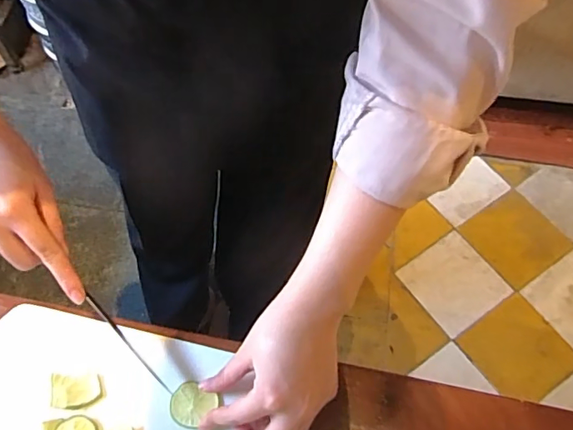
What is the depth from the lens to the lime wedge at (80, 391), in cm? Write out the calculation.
Opposite edges: (50, 391), (103, 391)
Real span parallel to the image plane ≈ 4.4 cm
Span in pixels = 103 - 50 = 53 px
Focal length ≈ 490 px
Distance = focal length · real span / span in pixels = 490 · 4.4 / 53 = 40.7 cm
